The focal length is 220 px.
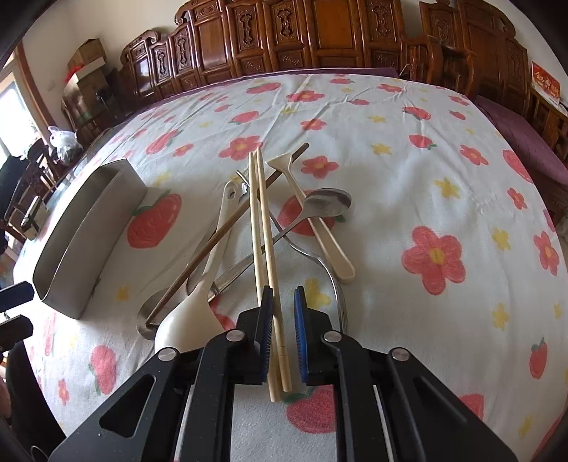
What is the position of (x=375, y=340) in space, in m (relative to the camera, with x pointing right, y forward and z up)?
(0.055, 0.112, -0.065)

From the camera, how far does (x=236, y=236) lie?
0.18 meters

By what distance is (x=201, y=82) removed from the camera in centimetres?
110.8

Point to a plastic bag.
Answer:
[63,138]

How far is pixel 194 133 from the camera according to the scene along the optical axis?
33.2 cm

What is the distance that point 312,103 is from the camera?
314mm

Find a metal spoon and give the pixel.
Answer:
[327,202]

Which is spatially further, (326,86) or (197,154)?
(326,86)

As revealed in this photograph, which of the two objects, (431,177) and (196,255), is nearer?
(196,255)

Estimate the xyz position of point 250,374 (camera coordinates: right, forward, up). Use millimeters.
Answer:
(-11, 62, -48)

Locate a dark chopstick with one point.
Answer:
[220, 231]

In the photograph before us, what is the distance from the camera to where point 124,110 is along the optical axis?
133.9cm

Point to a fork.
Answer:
[320,259]

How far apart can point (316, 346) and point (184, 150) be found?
32.4 centimetres

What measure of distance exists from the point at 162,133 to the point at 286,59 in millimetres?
910

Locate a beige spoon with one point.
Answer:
(320, 231)

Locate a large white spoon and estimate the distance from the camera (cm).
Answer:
(191,316), 11.7 cm

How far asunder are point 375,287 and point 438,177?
14.1 centimetres

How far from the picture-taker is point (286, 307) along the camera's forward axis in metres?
0.14

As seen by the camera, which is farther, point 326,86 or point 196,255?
point 326,86

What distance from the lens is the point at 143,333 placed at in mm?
120

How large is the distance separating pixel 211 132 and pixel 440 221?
33.3 cm

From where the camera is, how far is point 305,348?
0.07m
